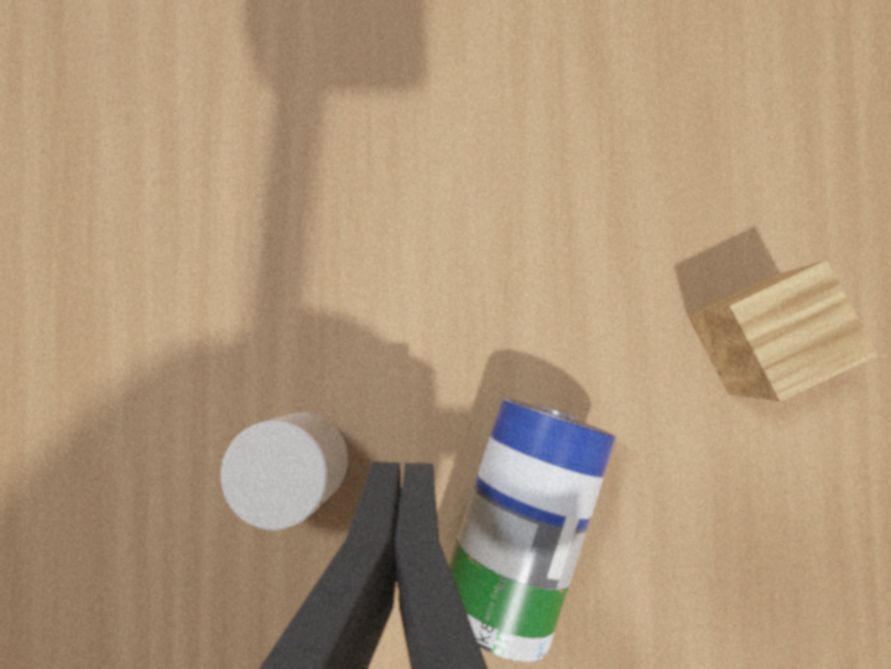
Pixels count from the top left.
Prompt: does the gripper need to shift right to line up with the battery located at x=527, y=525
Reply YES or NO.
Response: YES

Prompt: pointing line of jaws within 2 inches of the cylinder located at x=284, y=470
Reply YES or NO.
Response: YES

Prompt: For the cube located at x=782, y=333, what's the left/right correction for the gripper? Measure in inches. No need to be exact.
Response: Right by 4 inches

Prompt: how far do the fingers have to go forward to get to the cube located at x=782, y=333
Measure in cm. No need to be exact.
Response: 4 centimetres

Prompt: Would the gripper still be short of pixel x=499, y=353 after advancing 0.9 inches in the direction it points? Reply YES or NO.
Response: YES

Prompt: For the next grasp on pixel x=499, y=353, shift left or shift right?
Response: Right

